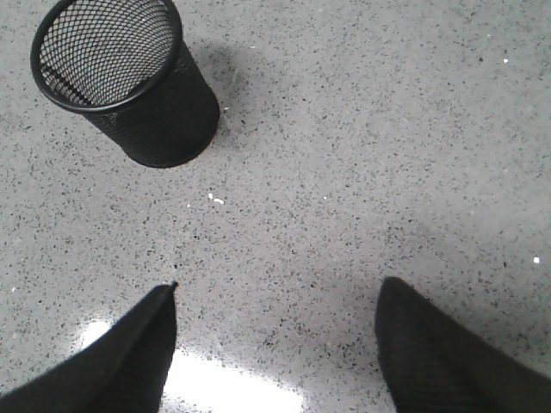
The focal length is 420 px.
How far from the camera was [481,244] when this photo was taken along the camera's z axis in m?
0.27

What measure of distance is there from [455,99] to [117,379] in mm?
298

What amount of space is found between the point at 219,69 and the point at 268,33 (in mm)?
50

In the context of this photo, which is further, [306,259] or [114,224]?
[114,224]

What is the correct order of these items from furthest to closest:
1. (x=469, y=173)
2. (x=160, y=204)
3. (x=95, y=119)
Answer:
(x=160, y=204) > (x=469, y=173) > (x=95, y=119)

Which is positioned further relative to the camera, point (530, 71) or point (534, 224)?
point (530, 71)

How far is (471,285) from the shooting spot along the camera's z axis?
0.27 metres

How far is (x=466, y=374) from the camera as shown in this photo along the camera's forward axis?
0.07 m

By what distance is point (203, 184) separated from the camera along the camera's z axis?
0.31 m

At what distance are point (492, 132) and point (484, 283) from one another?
0.10 metres

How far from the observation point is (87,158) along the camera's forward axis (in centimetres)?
32.8

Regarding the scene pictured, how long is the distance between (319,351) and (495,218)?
143 millimetres

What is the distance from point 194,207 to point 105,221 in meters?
0.07

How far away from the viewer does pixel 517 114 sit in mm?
297

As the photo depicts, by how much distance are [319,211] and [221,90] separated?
0.13 metres

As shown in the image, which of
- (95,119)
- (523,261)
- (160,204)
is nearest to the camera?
(95,119)

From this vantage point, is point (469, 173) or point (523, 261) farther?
point (469, 173)

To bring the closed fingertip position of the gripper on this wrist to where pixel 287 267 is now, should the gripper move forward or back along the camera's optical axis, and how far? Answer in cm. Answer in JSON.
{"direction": "forward", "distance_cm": 16.8}

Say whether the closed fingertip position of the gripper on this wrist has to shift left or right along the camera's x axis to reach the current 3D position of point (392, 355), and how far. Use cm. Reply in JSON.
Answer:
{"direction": "right", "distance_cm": 2.7}

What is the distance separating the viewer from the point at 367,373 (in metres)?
0.26

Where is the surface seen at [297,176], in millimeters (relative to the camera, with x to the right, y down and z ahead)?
(13, -15, 304)

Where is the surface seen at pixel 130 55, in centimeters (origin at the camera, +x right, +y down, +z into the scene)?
(-10.8, -10.3, 30.8)

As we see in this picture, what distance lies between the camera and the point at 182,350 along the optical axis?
0.28m

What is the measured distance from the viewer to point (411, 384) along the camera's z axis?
0.09m

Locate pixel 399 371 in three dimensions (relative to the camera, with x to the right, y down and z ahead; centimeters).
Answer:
(2.8, 4.0, 9.9)

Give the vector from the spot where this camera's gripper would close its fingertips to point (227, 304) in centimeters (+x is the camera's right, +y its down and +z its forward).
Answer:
(-3.5, 4.0, 16.6)

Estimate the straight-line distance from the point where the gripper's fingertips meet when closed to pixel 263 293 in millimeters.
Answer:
168
